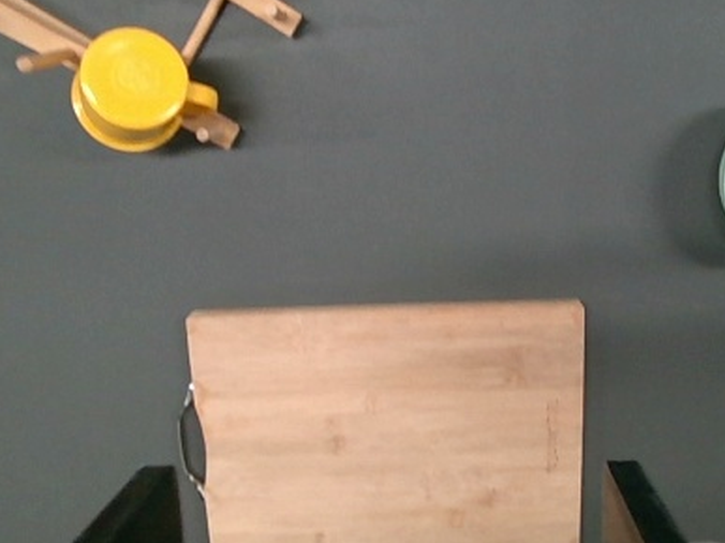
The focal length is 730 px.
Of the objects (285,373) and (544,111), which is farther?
(285,373)

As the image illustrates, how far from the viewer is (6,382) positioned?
664 mm

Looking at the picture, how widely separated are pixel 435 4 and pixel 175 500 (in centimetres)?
48.1

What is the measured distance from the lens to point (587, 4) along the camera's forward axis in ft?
1.781

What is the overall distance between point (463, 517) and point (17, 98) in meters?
0.511

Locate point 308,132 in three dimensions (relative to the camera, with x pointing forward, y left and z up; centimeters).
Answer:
(58.7, 4.3, 11.2)

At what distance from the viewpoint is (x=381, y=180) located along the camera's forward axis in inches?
23.30

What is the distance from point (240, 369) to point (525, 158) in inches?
11.64

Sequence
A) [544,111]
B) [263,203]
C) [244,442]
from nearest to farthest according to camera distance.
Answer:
[544,111], [263,203], [244,442]

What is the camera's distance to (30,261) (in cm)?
63.4

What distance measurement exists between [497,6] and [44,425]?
0.526 metres

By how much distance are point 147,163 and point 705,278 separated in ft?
1.551

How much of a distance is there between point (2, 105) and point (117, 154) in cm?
9.6

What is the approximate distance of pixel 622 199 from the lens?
57.8 cm

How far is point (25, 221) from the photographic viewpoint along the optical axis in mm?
626

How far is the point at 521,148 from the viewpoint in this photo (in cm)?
57.5

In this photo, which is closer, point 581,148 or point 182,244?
point 581,148

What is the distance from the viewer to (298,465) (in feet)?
2.125

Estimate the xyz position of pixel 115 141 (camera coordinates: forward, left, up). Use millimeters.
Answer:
(541, 177, 95)

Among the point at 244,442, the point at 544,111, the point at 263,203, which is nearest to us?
the point at 544,111

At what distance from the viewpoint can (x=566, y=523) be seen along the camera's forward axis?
0.643 metres

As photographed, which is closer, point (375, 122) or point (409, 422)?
point (375, 122)

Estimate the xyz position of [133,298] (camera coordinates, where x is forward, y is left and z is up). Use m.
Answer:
(0.635, 0.190, -0.022)
